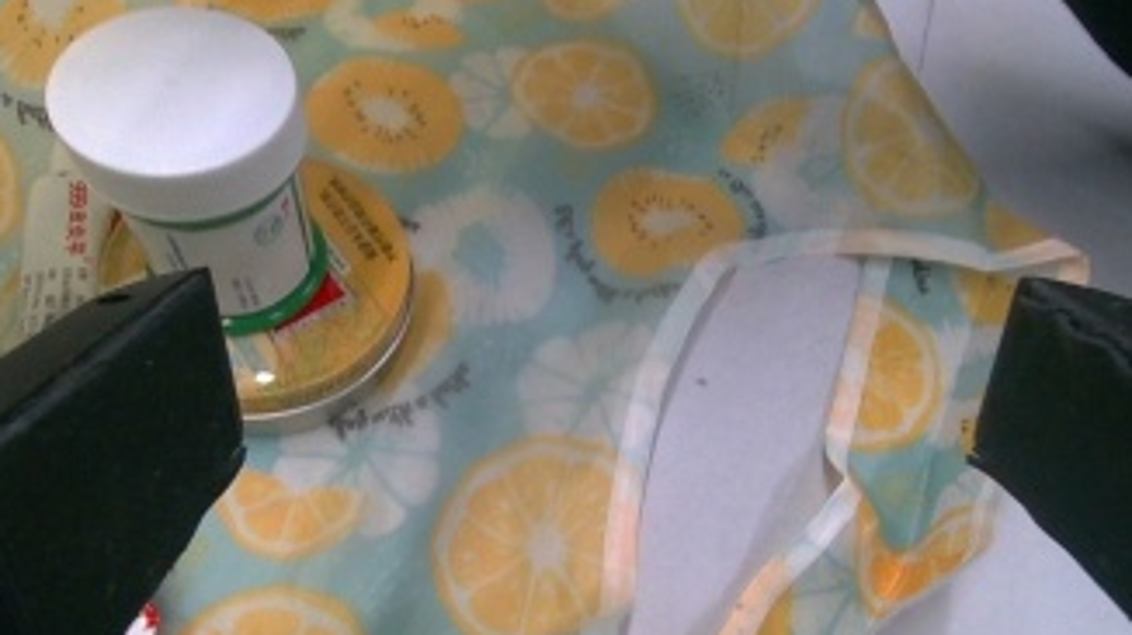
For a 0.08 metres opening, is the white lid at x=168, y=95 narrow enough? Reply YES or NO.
YES
